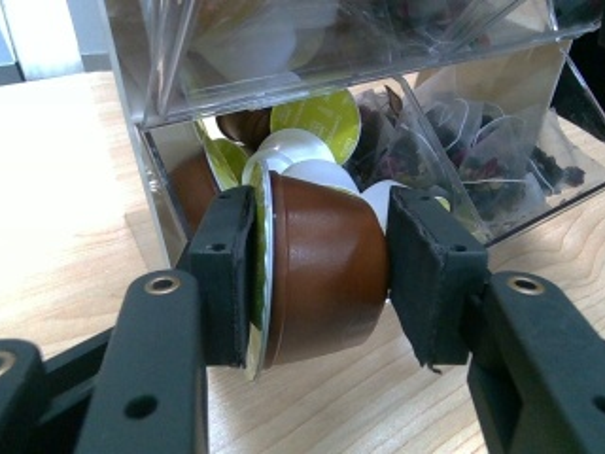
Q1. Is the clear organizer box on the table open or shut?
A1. open

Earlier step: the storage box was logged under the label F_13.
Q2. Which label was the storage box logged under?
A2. The storage box was logged under the label F_13.

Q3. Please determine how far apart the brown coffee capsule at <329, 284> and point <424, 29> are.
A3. 14.8 cm.

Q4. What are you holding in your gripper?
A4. a brown coffee capsule

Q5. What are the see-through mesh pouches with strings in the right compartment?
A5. tea bags

